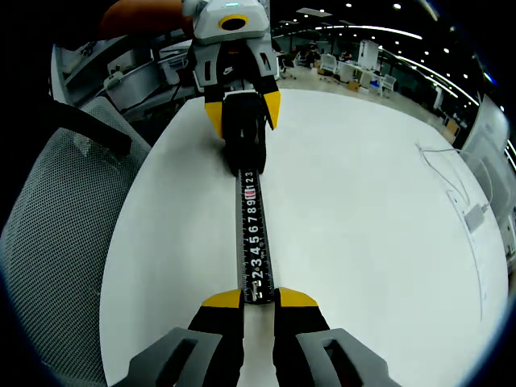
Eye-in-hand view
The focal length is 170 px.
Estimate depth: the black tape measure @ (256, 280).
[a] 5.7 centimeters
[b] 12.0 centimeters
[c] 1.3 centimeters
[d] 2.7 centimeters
[b] 12.0 centimeters
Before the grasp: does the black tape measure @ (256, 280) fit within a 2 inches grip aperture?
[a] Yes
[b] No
[a] Yes
